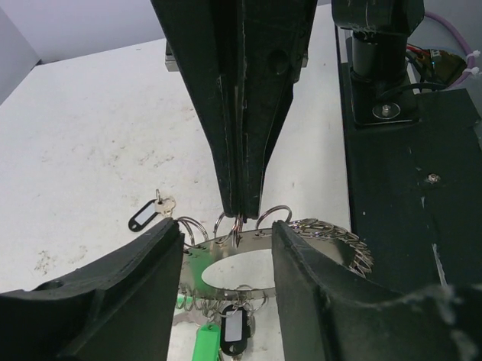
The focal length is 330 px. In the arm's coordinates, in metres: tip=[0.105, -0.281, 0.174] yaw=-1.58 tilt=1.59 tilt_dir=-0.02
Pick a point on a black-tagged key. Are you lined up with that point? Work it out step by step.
Black-tagged key: at (143, 217)
Going straight down, the gripper lands at: (281, 335)
Gap right in the image ≈ -0.151 m
Gap up in the image ≈ 0.143 m
Image right, in the arm's axes = (cos(yaw), sin(yaw)) = (cos(-1.58), sin(-1.58)) = (-0.009, -1.000)
Image up, in the arm's axes = (-sin(yaw), cos(yaw)) = (1.000, -0.009)
Move = gap right × image right + gap up × image up = -0.151 × (-0.009, -1.000) + 0.143 × (1.000, -0.009) = (0.144, 0.150) m
New position = tip + move = (0.105, -0.281) + (0.144, 0.150) = (0.249, -0.131) m
Distance to move = √(0.144² + 0.150²) = 0.208 m
Lined up (within 0.02 m)? 0.208 ≥ 0.02, so no
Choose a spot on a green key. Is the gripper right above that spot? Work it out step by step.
Green key: at (207, 343)
Going straight down, the gripper lands at: (281, 335)
Gap right in the image ≈ -0.057 m
Gap up in the image ≈ -0.008 m
Image right, in the arm's axes = (cos(yaw), sin(yaw)) = (cos(-1.58), sin(-1.58)) = (-0.009, -1.000)
Image up, in the arm's axes = (-sin(yaw), cos(yaw)) = (1.000, -0.009)
Move = gap right × image right + gap up × image up = -0.057 × (-0.009, -1.000) + (-0.008) × (1.000, -0.009) = (-0.007, 0.057) m
New position = tip + move = (0.105, -0.281) + (-0.007, 0.057) = (0.098, -0.224) m
Distance to move = √((-0.007)² + 0.057²) = 0.057 m
Lined up (within 0.02 m)? 0.057 ≥ 0.02, so no
